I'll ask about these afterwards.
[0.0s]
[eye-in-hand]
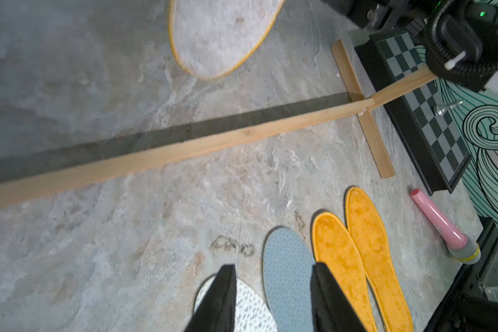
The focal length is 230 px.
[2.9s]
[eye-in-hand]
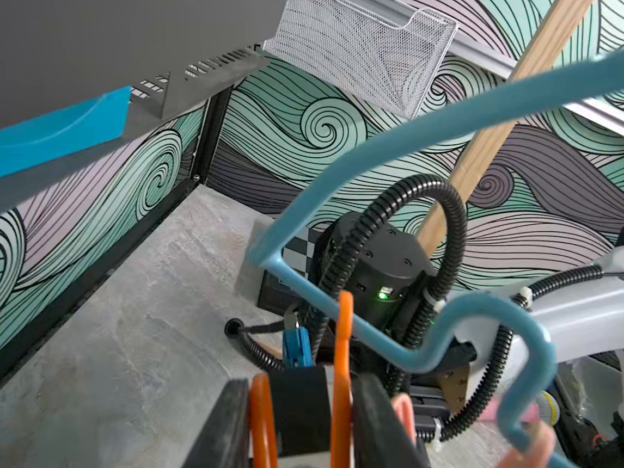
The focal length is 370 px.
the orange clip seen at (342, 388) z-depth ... 94 mm
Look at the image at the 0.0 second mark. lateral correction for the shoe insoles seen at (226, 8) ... 34 mm left
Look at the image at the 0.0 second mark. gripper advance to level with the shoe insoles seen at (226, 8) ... 128 mm
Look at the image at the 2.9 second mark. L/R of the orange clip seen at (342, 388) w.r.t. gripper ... right
